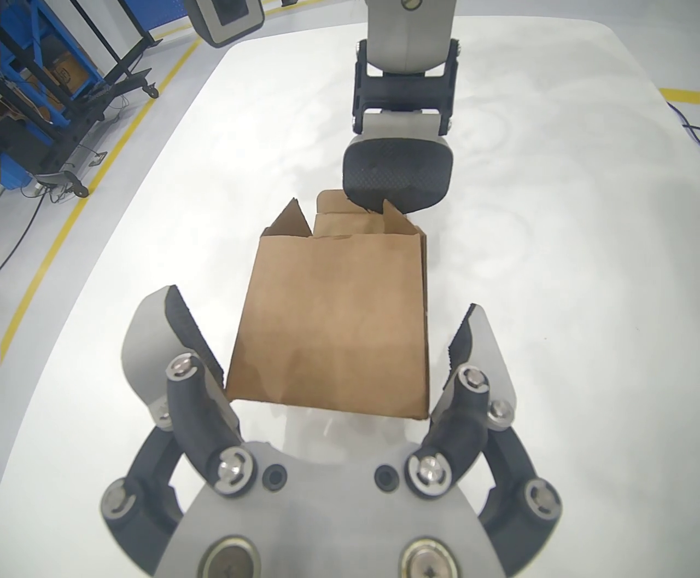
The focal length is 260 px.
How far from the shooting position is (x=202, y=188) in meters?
0.286

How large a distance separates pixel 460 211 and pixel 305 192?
0.142m

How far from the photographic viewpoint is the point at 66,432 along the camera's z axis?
193 mm

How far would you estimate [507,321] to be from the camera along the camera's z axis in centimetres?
17.4

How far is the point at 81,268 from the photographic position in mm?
1228

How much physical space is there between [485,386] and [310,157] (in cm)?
26.8

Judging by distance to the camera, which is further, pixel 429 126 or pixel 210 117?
pixel 210 117

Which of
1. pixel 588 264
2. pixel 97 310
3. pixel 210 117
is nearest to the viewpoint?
pixel 588 264

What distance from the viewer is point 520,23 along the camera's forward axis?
1.069 feet

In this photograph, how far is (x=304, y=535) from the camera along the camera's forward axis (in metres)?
0.050

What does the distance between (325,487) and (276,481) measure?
0.040ft

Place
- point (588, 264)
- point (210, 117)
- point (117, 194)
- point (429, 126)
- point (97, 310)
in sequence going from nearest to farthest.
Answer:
1. point (429, 126)
2. point (588, 264)
3. point (97, 310)
4. point (210, 117)
5. point (117, 194)

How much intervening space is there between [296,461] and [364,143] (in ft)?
0.481

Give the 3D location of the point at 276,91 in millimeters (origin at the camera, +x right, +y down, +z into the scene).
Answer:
(-78, -272, 341)

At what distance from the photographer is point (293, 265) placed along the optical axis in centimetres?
12.2

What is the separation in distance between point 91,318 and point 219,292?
0.136 metres

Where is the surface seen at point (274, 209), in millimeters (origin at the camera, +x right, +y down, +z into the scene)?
(-58, -81, 252)

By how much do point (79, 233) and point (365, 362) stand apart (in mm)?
1925

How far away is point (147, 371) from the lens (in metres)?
0.078

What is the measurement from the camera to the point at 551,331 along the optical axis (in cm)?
16.6

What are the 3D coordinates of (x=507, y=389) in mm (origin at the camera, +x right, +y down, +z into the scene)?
(58, 32, 84)

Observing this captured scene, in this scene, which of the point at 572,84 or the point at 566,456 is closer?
the point at 566,456
